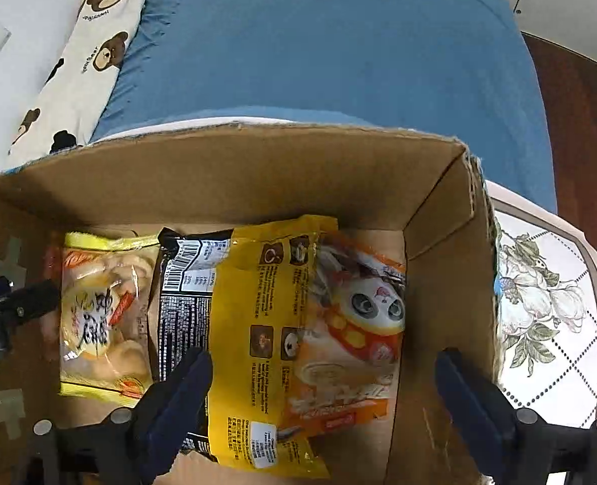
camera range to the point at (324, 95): 56.5 centimetres
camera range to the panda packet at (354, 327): 14.6 centimetres
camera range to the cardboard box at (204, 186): 15.1 centimetres
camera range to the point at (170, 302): 16.9 centimetres
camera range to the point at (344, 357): 14.1 centimetres
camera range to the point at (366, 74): 55.6 centimetres
